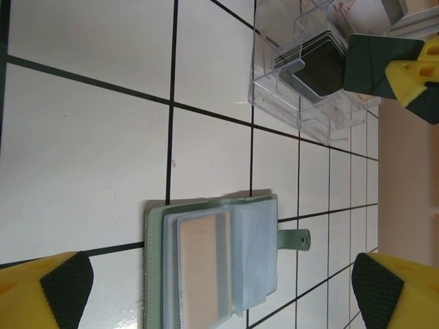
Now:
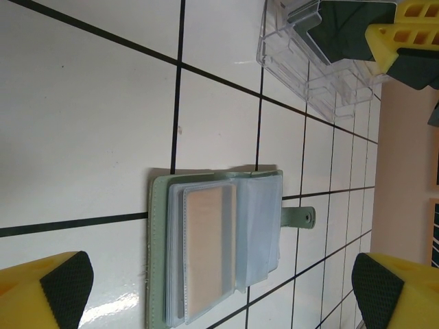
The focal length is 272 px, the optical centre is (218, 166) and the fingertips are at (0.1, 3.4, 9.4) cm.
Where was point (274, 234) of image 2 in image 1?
[271, 257]
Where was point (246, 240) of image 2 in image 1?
[242, 265]
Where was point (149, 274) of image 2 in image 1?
[146, 301]
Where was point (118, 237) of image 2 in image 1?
[116, 266]
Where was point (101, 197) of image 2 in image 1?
[100, 230]
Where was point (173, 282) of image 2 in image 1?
[170, 307]
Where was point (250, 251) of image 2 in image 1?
[246, 275]
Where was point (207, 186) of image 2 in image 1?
[200, 215]
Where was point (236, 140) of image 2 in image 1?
[229, 169]
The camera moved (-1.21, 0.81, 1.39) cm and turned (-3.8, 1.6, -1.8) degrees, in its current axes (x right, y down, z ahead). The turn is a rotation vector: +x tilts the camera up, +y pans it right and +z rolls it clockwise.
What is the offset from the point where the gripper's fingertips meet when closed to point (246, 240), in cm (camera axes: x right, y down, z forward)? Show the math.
Same point in image 1: (242, 265)
Lens distortion: small
With the camera's turn undone = (242, 265) rotated by (3.8, -1.6, 1.8) degrees = (231, 245)
Parallax in x = 231 - 246 = -15 px
Pixels from centre = 231 - 218 = 13 px
Depth = (focal length · move right - pixels from centre · move ahead) / parallax = (272 · (-1.21) - 13 · 1.39) / (-15) = (-329.12 - 18.07) / (-15) = -347.19 / (-15) = 23.1 cm
Right of the camera = (x - centre x) · depth / focal length = (246 - 218) · 23.1 / 272 = 2.4 cm
Down from the camera = (y - centre y) · depth / focal length = (240 - 166) · 23.1 / 272 = 6.3 cm
Offset = (right, down, depth) - fingertips = (2.4, 6.3, 23.1) - (0.1, 3.4, 9.4) = (2.3, 2.9, 13.7) cm
Between the fingers? no
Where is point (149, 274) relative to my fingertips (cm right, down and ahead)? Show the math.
Same point in image 1: (146, 301)
Lens distortion: small
With the camera's turn undone = (146, 301) rotated by (3.8, -1.6, 1.8) degrees = (136, 278)
Parallax in x = 136 - 149 = -13 px
Pixels from centre = 136 - 218 = -82 px
Depth = (focal length · move right - pixels from centre · move ahead) / parallax = (272 · (-1.21) - (-82) · 1.39) / (-13) = (-329.12 - (-113.98)) / (-13) = -215.14 / (-13) = 16.5 cm
Right of the camera = (x - centre x) · depth / focal length = (149 - 218) · 16.5 / 272 = -4.2 cm
Down from the camera = (y - centre y) · depth / focal length = (274 - 166) · 16.5 / 272 = 6.6 cm
Offset = (right, down, depth) - fingertips = (-4.2, 6.6, 16.5) - (0.1, 3.4, 9.4) = (-4.3, 3.2, 7.1) cm
Between the fingers? no
